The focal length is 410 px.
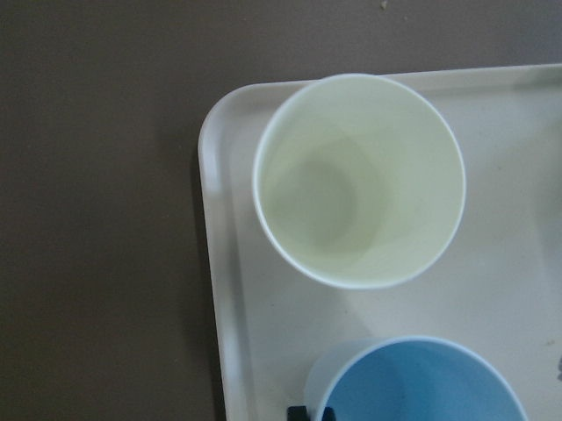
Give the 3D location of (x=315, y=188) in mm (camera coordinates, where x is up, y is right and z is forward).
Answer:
(14, 19, 222)

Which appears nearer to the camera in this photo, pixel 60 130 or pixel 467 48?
pixel 60 130

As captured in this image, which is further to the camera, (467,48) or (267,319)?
(467,48)

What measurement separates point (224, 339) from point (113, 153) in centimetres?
11.4

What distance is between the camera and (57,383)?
0.20 meters

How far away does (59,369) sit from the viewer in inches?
8.04

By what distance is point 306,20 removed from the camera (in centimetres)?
23.6

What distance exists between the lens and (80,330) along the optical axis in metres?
0.21

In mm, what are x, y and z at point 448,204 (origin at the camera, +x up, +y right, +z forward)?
(3, 65, 159)

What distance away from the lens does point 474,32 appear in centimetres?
24.9

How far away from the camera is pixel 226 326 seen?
8.39 inches

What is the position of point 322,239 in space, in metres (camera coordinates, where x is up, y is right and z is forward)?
(-0.014, 0.022, 0.220)

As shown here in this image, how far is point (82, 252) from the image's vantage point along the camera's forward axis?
0.690ft

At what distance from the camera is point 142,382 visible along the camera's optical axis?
209mm

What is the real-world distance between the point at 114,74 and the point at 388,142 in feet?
0.49

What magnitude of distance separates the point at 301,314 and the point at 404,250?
7.4 centimetres

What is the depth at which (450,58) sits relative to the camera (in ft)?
0.81

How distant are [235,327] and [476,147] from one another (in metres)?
0.17

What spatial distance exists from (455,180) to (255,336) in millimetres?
127

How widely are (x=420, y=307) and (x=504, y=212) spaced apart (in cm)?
7.6
